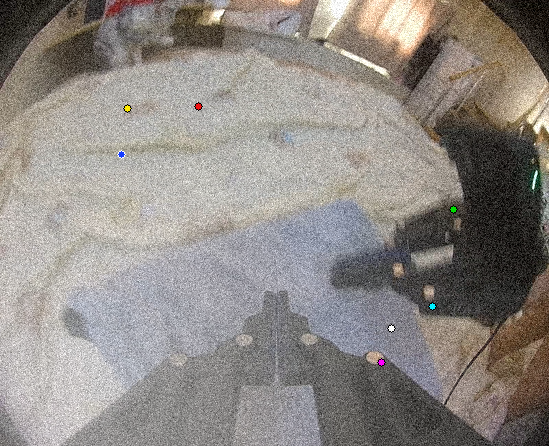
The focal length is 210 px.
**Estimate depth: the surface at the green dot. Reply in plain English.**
Roughly 13.1cm from the viewpoint.

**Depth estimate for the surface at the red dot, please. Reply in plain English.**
About 28.5cm.

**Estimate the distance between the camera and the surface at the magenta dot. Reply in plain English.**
I'd say 6.2cm.

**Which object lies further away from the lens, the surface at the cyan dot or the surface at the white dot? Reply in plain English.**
I think the surface at the white dot.

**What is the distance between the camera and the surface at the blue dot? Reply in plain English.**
I'd say 19.2cm.

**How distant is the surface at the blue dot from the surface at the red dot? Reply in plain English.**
approx 16.1cm

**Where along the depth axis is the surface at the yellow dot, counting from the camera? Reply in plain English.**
23.5cm.

